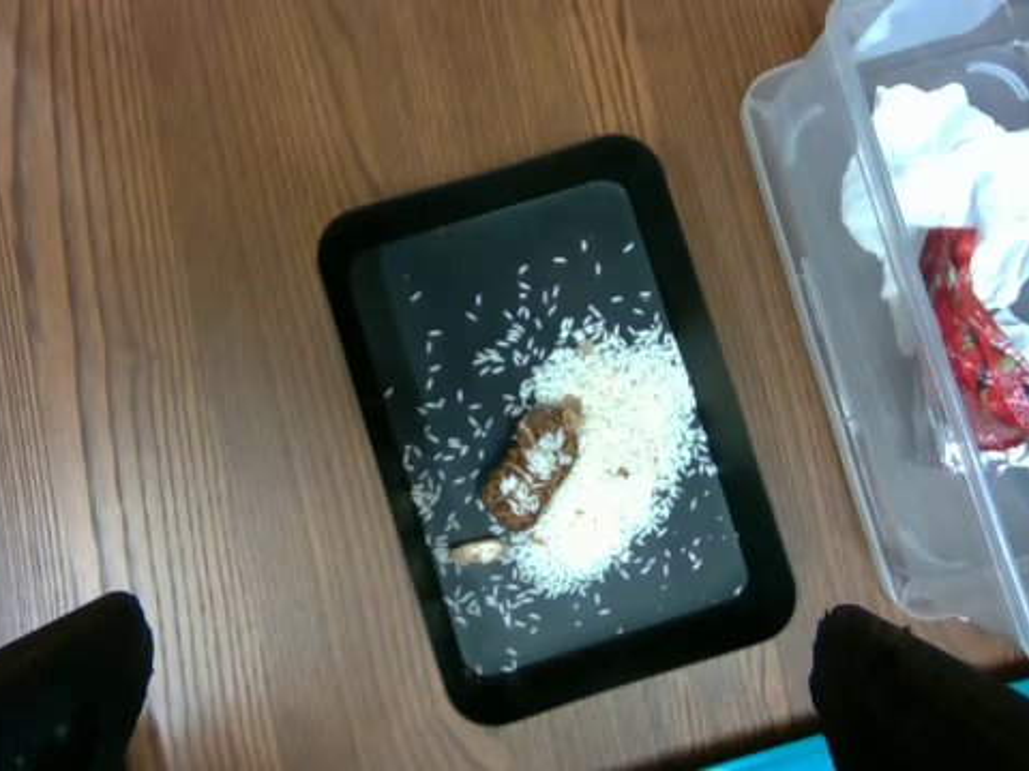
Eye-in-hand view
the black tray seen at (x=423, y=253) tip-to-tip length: 28.6 cm
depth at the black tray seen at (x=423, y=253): 39.5 cm
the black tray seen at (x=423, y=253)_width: 19.9 cm
